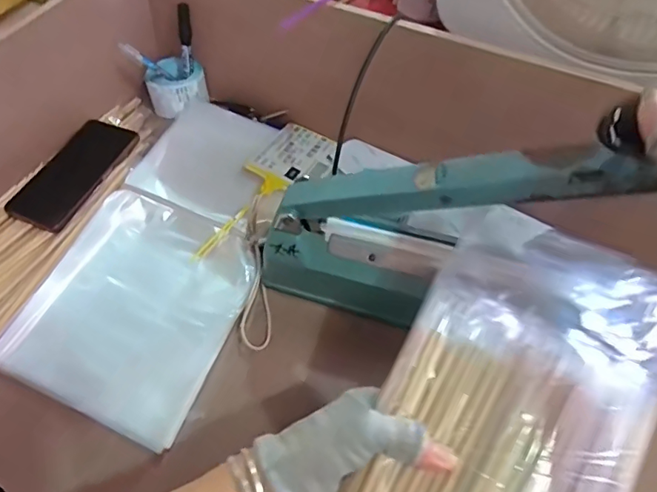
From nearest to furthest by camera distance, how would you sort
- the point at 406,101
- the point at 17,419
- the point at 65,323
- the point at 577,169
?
the point at 577,169, the point at 17,419, the point at 65,323, the point at 406,101

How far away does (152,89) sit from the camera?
62.7 centimetres

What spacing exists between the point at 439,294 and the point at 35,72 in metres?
0.470

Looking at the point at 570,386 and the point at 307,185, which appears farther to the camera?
the point at 307,185

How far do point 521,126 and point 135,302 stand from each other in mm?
503

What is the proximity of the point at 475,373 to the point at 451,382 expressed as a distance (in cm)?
1.6

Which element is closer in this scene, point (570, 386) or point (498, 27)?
point (570, 386)

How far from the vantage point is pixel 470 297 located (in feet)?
1.206

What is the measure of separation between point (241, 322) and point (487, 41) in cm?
38.1

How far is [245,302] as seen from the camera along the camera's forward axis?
49.1 centimetres

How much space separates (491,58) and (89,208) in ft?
1.645

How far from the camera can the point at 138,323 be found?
49.3cm

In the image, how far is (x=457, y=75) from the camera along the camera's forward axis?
63.7 centimetres

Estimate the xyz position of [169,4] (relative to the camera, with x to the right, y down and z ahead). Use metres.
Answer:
(-0.202, -0.306, 0.615)

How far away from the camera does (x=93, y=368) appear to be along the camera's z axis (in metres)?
0.467

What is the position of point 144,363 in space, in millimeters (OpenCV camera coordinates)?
(-184, 117, 480)

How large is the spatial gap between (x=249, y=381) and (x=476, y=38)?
41.5 cm

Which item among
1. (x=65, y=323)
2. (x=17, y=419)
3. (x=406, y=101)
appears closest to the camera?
(x=17, y=419)

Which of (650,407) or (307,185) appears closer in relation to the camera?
(650,407)

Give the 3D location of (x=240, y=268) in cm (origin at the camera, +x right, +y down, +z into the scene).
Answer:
(-9.1, 2.4, 50.5)

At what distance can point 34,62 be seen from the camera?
495 mm

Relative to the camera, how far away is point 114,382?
0.469 metres

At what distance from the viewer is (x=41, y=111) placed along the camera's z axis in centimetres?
53.6
